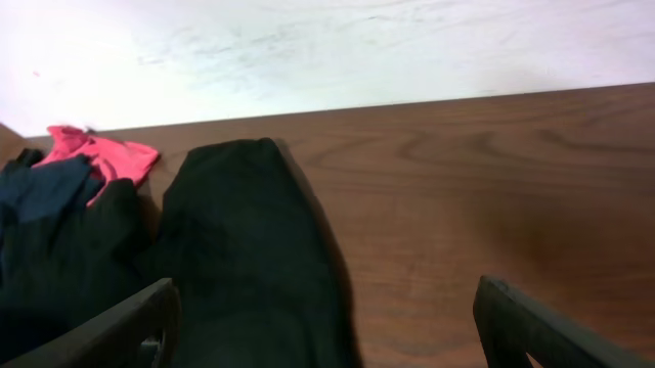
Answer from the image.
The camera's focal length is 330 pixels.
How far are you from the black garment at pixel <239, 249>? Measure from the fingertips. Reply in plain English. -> Close to 0.366 metres.
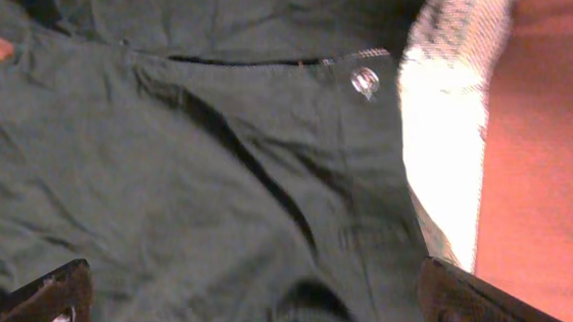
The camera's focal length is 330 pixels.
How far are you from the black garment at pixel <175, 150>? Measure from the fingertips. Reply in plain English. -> Close to 0.206 metres.
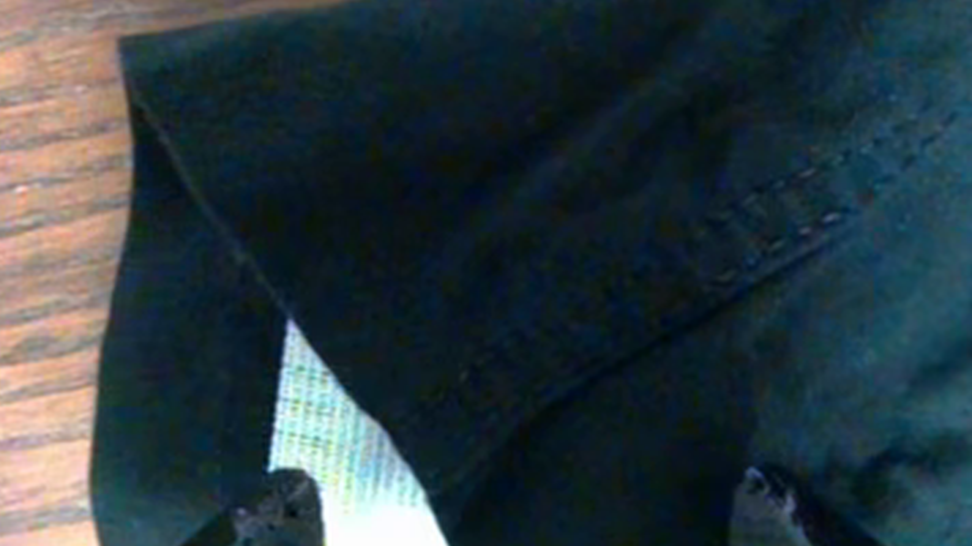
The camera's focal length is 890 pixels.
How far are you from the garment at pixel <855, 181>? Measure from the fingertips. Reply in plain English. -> Close to 0.057 metres.
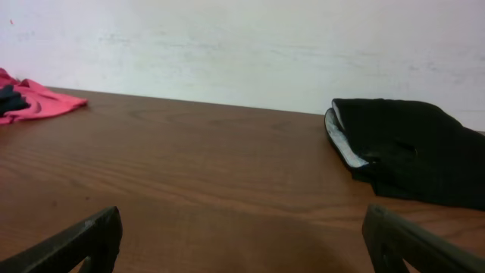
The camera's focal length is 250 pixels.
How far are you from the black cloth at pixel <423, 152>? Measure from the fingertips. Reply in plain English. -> Close to 0.429 metres.
